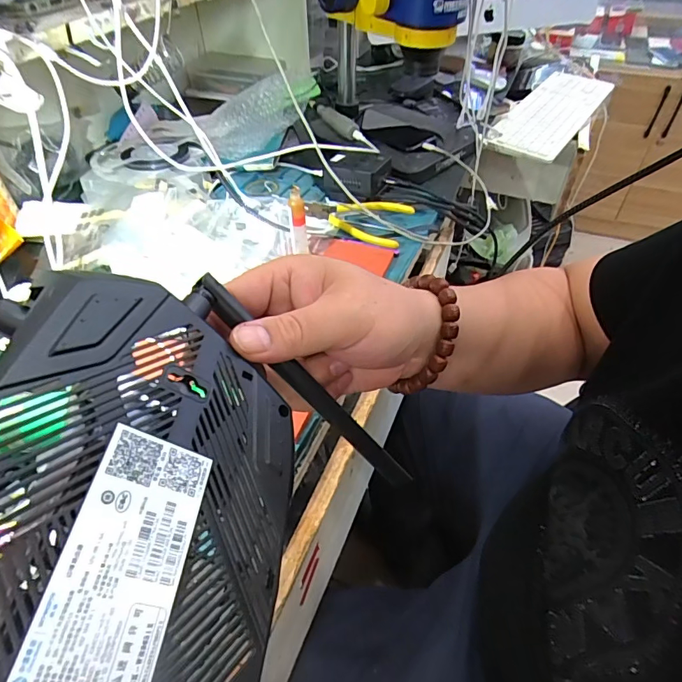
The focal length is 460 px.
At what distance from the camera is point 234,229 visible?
58.1cm

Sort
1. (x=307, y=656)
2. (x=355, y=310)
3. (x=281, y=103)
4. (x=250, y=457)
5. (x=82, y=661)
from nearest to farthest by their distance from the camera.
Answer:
(x=82, y=661) < (x=250, y=457) < (x=355, y=310) < (x=307, y=656) < (x=281, y=103)

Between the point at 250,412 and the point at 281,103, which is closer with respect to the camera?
the point at 250,412

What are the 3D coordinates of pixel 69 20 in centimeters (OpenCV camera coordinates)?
(-29.7, -35.1, 50.2)

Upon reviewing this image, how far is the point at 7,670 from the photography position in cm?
12.3

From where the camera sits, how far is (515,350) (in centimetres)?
35.7

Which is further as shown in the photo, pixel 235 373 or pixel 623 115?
pixel 623 115

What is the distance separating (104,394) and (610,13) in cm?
223.0

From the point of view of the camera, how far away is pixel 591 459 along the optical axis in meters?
0.31

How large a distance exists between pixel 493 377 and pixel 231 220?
393 millimetres

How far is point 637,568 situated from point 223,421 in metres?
0.24

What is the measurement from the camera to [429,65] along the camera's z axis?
66.2 cm

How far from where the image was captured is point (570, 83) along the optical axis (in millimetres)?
1026

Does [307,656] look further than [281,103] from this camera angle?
No

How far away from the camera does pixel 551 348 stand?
0.38 m

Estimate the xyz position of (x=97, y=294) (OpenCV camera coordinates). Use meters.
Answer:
(-0.095, -0.018, 0.179)

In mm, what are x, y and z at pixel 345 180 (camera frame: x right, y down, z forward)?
(7, -220, 627)

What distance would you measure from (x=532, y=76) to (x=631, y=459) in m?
1.23

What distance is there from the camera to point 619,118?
4.985ft

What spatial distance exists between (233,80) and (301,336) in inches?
35.50

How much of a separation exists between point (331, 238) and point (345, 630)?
0.44m

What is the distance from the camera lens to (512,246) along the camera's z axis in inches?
60.09

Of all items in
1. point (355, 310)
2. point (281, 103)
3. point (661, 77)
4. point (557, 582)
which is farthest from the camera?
point (661, 77)
